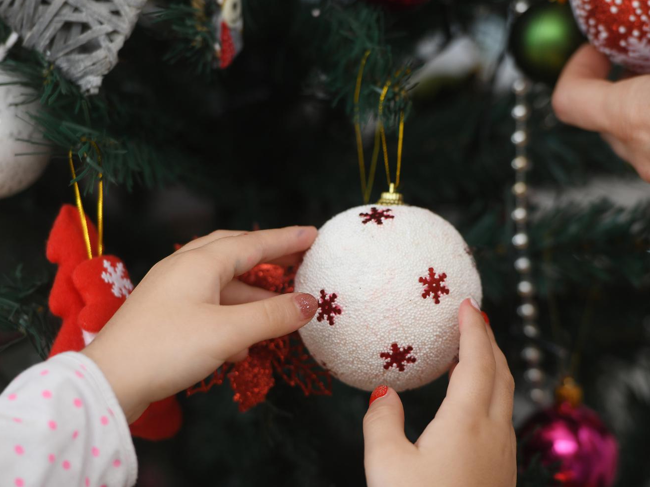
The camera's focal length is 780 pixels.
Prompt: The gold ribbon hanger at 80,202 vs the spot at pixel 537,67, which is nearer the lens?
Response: the gold ribbon hanger at 80,202

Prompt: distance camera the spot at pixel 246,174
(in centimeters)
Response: 49.0cm

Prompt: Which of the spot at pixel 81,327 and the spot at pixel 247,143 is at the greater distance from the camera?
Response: the spot at pixel 247,143

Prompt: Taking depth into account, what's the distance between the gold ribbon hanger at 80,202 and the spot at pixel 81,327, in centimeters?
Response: 5.6cm

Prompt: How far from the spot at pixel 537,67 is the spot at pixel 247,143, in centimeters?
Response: 18.3cm

